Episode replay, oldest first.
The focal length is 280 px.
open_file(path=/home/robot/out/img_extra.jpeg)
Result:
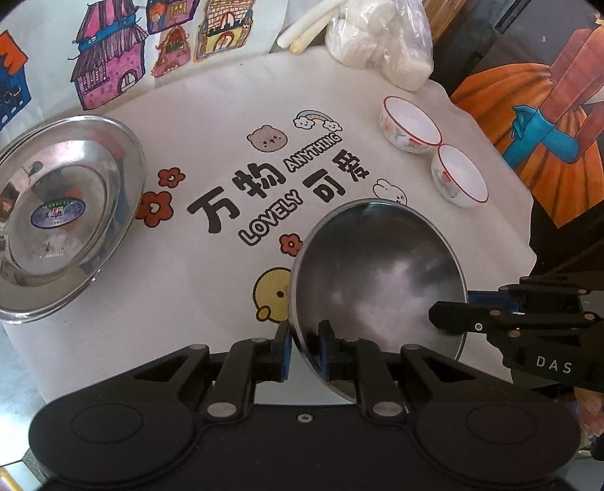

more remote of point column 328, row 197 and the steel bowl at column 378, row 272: point column 328, row 197
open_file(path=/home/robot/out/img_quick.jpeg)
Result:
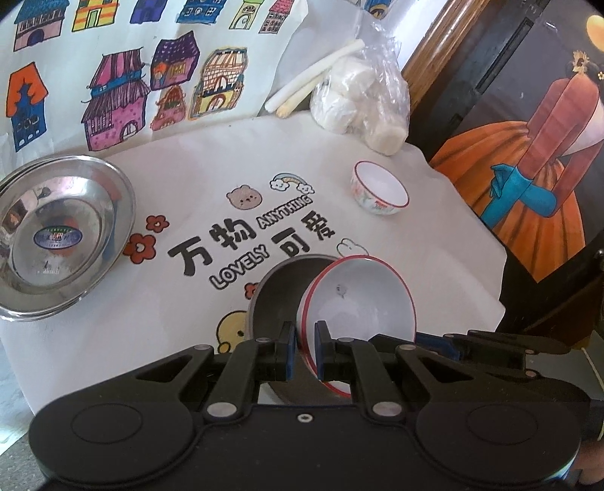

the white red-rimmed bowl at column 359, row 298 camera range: 19.4 cm
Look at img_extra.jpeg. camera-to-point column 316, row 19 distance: 31.6 cm
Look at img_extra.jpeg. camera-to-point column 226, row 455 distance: 4.5 cm
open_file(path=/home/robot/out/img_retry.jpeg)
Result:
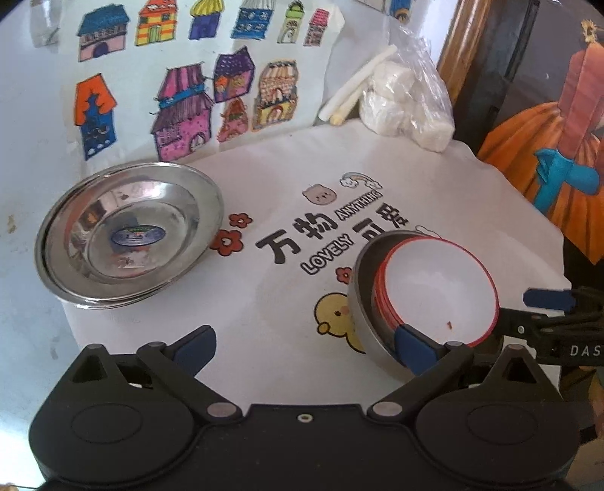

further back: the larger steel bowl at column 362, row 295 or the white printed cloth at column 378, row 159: the white printed cloth
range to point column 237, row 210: 26.8 cm
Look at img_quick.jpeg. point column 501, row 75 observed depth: 52.6 cm
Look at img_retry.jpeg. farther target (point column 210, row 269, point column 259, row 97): point column 259, row 97
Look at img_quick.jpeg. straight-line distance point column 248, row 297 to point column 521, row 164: 87.4 cm
